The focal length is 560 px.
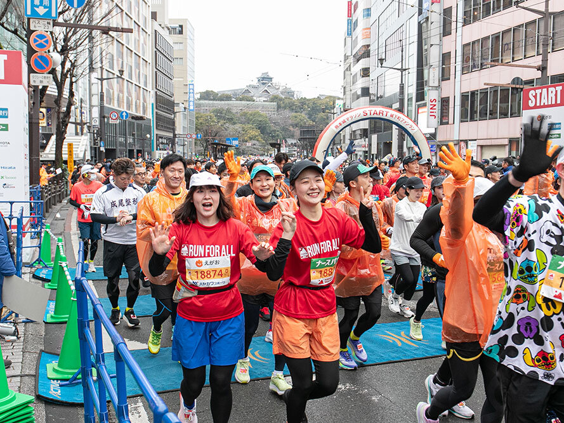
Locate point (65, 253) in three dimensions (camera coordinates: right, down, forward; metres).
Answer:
(-4.58, 0.90, 11.91)

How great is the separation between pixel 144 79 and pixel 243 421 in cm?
6936

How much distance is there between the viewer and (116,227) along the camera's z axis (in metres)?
7.26

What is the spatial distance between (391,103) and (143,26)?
103 ft

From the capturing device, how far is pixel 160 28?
7783 cm

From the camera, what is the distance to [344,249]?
5.50 meters

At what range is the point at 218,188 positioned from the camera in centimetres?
400

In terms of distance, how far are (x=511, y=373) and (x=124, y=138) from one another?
61.5 meters

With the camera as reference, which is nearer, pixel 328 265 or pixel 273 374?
pixel 328 265

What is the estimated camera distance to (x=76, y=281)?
390 cm

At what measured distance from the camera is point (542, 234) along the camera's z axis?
2813 mm

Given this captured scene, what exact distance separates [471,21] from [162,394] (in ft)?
125

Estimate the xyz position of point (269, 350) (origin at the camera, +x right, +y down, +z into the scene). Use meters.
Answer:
(-0.13, 1.53, 6.20)

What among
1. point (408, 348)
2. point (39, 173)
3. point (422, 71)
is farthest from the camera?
point (422, 71)

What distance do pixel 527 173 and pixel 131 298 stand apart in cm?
552

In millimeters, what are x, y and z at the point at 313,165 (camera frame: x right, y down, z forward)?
(224, -322, 3963)

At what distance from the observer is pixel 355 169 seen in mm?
5159

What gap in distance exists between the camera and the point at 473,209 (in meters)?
3.15

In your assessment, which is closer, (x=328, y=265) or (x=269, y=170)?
(x=328, y=265)

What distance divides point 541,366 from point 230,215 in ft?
7.30

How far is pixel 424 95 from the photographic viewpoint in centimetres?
4603

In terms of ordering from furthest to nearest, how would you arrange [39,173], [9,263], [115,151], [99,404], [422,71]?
[115,151] > [422,71] > [39,173] > [9,263] > [99,404]

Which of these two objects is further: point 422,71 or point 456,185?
point 422,71
